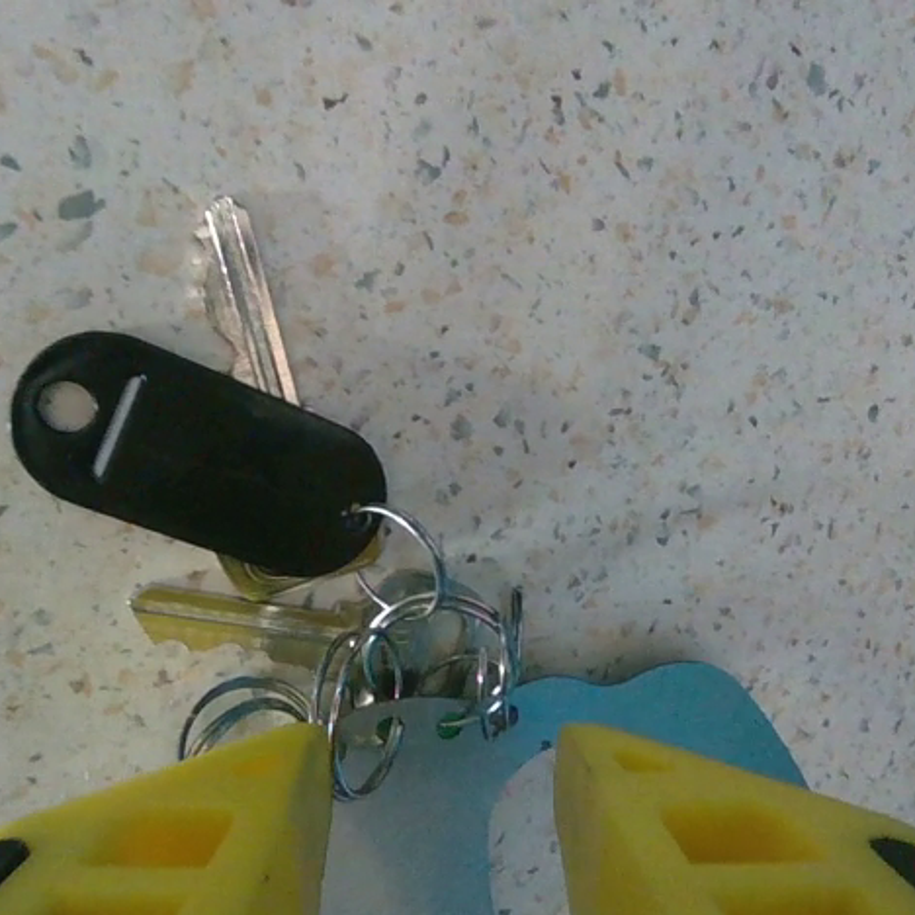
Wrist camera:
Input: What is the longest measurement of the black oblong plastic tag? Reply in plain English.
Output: Around 43 mm long.
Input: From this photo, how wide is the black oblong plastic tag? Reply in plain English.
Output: roughly 21 mm
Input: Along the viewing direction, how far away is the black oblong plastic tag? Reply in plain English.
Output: About 95 mm.
